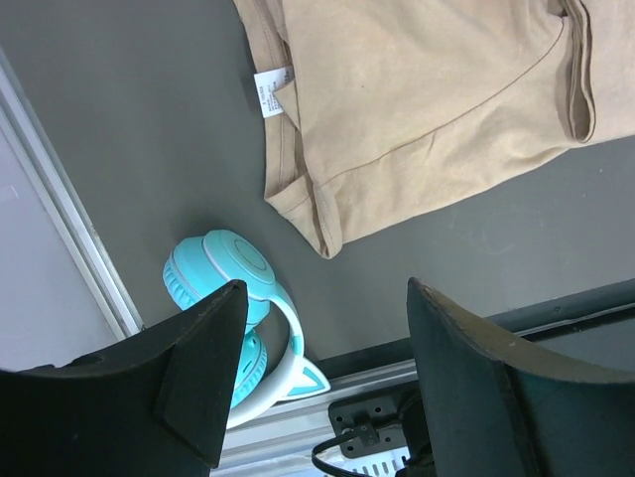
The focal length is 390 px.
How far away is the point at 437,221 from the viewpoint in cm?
33.0

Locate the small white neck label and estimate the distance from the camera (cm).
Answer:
(271, 89), 27.8 cm

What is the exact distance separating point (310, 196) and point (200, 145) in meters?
0.097

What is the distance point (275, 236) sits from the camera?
0.335 metres

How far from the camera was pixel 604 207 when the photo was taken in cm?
32.7

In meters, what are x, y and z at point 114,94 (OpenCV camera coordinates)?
(-0.161, -0.112, 0.298)

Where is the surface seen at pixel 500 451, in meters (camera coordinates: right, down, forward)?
(0.033, 0.039, 0.070)

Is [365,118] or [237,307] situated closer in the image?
[237,307]

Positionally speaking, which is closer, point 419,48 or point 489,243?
point 419,48

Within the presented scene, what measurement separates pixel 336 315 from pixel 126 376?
0.304 meters

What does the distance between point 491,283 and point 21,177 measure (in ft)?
1.415

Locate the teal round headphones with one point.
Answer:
(220, 260)

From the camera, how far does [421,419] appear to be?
0.349 metres

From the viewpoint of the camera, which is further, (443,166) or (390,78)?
(443,166)

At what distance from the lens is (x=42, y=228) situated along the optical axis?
357 millimetres

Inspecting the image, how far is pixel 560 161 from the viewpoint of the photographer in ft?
1.029

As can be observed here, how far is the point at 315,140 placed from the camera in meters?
0.294

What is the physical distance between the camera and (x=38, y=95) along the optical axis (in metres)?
0.298

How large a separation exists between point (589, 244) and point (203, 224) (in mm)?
338
